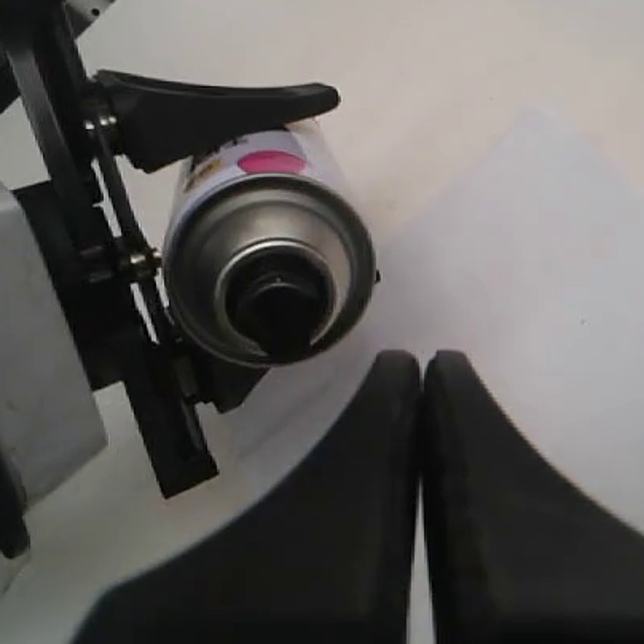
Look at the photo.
Q1. Tell me how much farther the gripper must advance to line up with the can. (in mm) A rough figure will do. Number only.
A1. 109

Q2. Left or right: where is the can relative to the jaws?
A2. left

